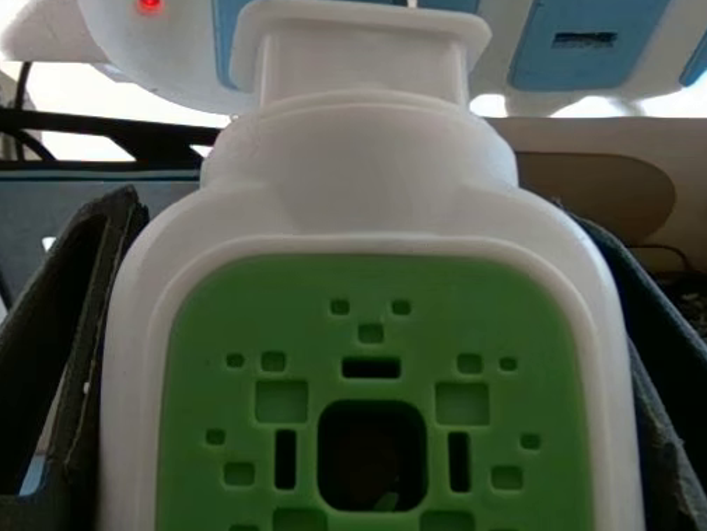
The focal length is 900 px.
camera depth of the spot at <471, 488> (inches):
3.3
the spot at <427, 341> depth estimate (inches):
3.5
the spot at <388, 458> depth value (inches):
3.4
